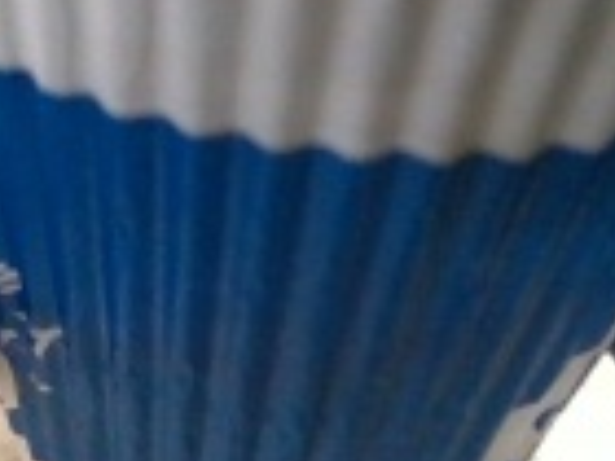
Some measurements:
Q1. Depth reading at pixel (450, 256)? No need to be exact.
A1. 2 in

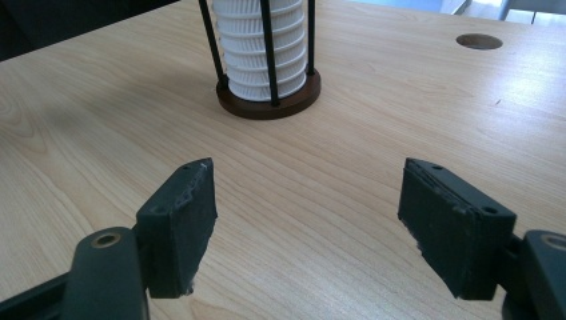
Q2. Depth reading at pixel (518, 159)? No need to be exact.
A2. 8 in

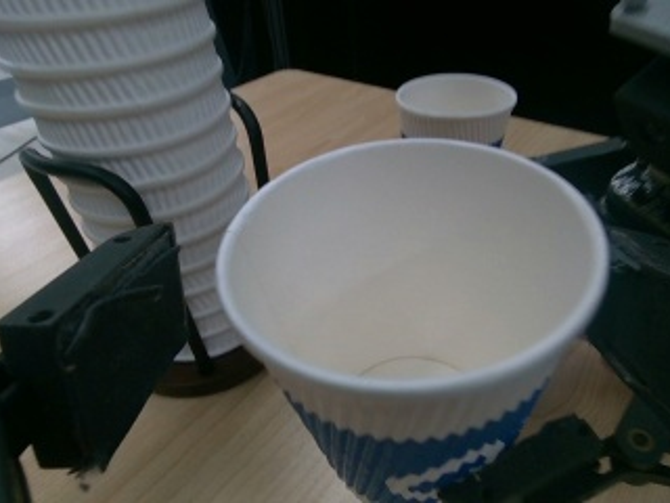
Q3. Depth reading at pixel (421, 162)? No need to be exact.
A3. 5 in

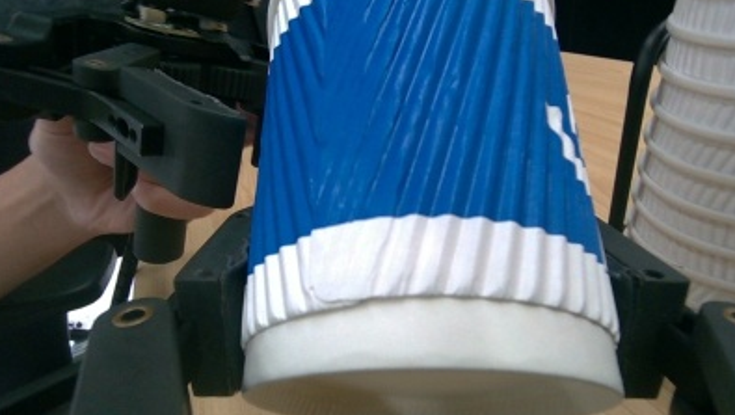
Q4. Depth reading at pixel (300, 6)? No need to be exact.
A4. 3 in

